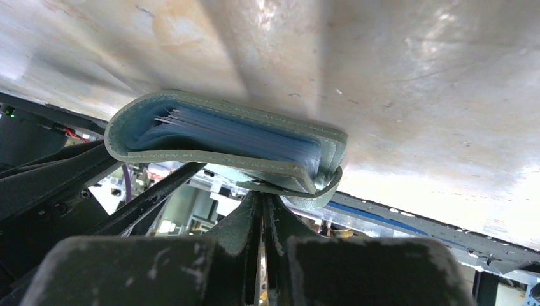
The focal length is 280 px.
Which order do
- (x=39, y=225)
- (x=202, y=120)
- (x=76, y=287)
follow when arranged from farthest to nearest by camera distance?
(x=39, y=225) > (x=202, y=120) > (x=76, y=287)

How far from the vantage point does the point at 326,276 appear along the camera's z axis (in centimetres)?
3.1

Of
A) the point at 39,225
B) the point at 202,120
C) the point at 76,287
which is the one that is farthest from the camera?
the point at 39,225

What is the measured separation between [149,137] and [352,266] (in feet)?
0.307

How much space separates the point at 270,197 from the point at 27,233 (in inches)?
4.43

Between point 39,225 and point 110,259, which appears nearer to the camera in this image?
point 110,259

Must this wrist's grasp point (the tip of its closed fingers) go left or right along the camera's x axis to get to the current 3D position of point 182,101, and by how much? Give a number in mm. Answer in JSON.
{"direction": "left", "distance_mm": 28}

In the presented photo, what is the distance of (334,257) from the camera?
33 millimetres

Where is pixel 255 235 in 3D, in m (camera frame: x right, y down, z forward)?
(-0.005, 0.027, 0.092)

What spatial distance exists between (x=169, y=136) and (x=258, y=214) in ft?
0.148

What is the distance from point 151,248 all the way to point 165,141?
3.12 inches

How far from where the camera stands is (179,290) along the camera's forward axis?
0.030 m

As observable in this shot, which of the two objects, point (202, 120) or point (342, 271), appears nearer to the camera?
point (342, 271)

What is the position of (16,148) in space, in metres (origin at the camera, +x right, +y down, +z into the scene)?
(-0.272, -0.007, 0.292)

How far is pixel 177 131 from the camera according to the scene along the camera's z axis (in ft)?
0.340

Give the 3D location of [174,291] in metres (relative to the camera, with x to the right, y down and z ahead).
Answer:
(-0.011, 0.015, 0.030)

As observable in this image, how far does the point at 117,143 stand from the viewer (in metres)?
0.101

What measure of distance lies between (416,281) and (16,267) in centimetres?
15.9

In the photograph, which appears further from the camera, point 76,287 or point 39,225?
point 39,225

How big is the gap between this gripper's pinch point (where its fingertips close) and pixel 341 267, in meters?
0.118

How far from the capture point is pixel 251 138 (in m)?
0.101

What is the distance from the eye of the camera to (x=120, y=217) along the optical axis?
11.3 cm

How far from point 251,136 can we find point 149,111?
0.129ft

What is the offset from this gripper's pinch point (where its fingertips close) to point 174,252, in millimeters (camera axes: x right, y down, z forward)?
(-8, -9, -116)

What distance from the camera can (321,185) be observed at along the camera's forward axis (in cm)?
11.9

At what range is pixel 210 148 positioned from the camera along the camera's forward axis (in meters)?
0.107
